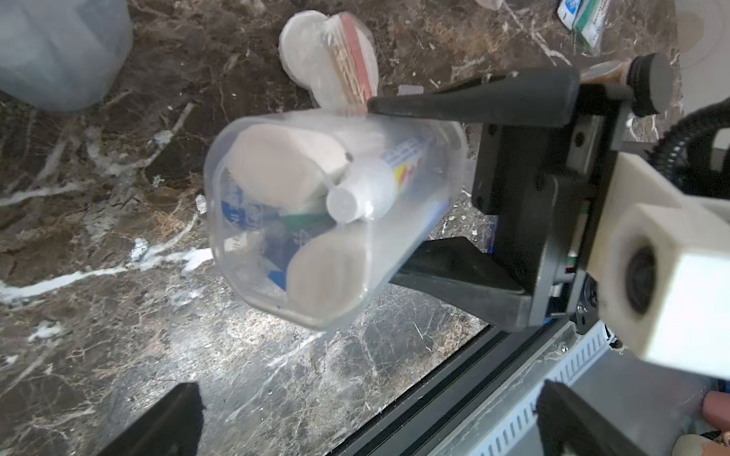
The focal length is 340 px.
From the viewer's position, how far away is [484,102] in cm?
12.8

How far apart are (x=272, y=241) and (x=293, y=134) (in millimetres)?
33

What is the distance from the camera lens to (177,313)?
20.1 cm

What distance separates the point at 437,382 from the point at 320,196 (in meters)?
0.258

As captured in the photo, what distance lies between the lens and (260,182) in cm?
10.1

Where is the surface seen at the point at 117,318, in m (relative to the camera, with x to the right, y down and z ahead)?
(-0.134, 0.045, 0.188)

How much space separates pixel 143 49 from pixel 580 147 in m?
0.223

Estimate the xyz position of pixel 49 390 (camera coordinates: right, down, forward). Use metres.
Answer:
(-0.159, 0.077, 0.177)

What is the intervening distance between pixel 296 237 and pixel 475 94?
0.086 metres

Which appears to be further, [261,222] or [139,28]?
[139,28]

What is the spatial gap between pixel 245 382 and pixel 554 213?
7.97 inches

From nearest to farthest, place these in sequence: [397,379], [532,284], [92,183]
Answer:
[532,284], [92,183], [397,379]

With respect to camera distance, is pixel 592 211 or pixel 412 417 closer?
pixel 592 211

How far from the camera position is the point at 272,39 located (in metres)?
0.212

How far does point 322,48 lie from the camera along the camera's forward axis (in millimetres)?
211

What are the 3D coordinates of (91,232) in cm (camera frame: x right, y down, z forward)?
(-14.2, 0.2, 17.8)

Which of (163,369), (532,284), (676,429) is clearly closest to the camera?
(532,284)

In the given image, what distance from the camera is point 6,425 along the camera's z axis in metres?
0.171

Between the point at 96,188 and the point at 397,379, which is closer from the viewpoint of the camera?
the point at 96,188

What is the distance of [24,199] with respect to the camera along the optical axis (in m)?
0.165

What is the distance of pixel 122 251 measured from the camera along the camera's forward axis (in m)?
0.186

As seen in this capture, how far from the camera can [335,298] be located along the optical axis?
10.6 cm

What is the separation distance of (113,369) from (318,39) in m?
0.213
